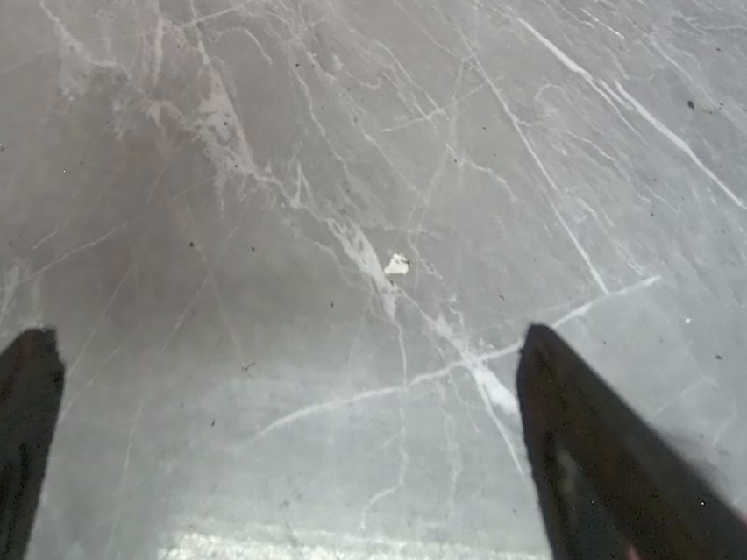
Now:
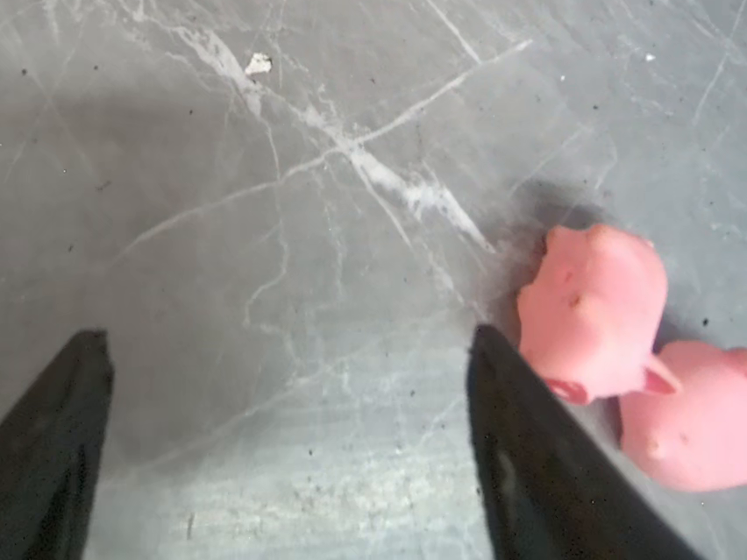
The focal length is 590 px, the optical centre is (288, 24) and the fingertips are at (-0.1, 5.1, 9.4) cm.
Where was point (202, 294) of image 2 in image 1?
[324, 490]
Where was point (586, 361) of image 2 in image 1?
out of view
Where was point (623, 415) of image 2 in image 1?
out of view
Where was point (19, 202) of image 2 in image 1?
[174, 370]
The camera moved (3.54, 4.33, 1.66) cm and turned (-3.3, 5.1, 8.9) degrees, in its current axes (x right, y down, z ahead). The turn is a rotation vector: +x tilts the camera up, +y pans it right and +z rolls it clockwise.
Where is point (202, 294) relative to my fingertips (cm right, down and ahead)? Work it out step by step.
In image 1: (324, 490)
Lens distortion: small
Without the rotation = (324, 490) rotated by (3.3, -5.1, -8.9) degrees = (337, 428)
Shift in x = 337 - 202 = 135 px
Pixels from centre = 337 - 288 = 49 px
Depth = (focal length * move right - pixels from centre * move ahead) / shift = (590 * 3.54 - 49 * 1.66) / 135 = (2088.6 - 81.34) / 135 = 2007.26 / 135 = 14.9 cm
Right of the camera ~ -2.2 cm
Down from the camera ~ 6.4 cm
Offset = (right, down, depth) - fingertips = (-2.2, 6.4, 14.9) - (-0.1, 5.1, 9.4) = (-2.1, 1.3, 5.5) cm
Between the fingers? no
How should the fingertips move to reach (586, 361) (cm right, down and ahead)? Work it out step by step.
In image 1: out of view, so can't triangulate
Depth by eye ~ 14.3 cm
Right of the camera ~ 7.3 cm
Down from the camera ~ 7.7 cm
Offset = (right, down, depth) - fingertips = (7.3, 7.7, 14.3) - (-0.1, 5.1, 9.4) = (7.4, 2.6, 4.9) cm
Between the fingers? no
